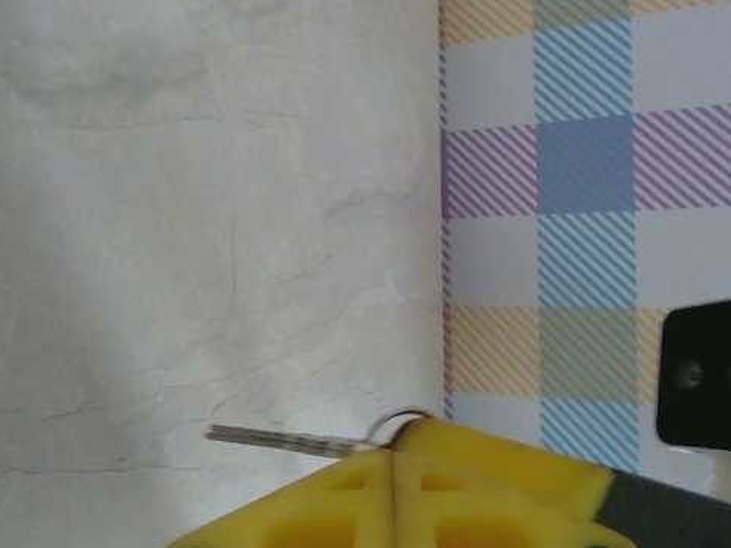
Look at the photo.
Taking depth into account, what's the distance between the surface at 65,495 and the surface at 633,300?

Approx. 48.0 cm

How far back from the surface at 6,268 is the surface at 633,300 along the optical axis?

Approx. 35.0 cm

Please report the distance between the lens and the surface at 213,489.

Approx. 27.1 cm

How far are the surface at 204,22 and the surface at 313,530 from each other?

Approx. 24.7 cm

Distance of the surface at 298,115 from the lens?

Approx. 33.1 cm

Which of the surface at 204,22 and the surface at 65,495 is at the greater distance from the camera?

The surface at 204,22

